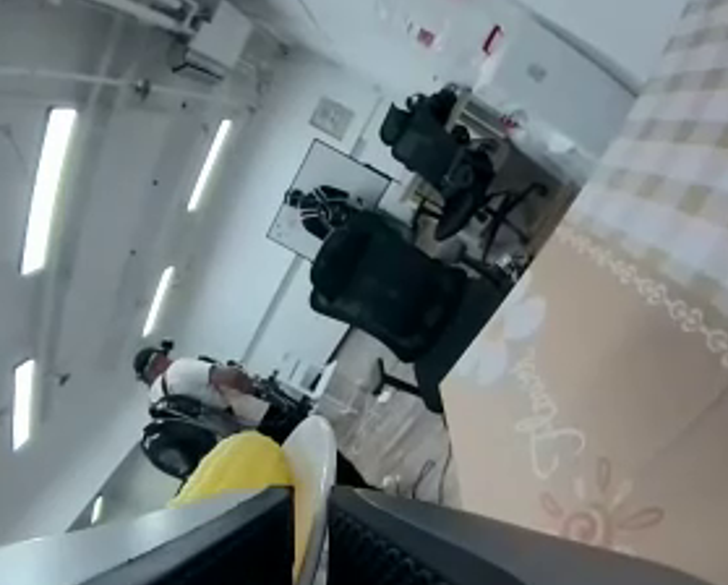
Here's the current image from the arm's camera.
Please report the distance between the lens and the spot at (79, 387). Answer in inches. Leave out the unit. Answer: 175.7
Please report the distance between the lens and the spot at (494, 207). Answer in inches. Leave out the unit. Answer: 105.3
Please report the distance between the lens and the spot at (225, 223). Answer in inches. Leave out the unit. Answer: 192.6
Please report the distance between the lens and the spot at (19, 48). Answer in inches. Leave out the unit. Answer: 72.0
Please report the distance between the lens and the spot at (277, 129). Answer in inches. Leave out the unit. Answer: 193.1
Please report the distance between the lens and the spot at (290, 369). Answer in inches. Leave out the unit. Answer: 196.9
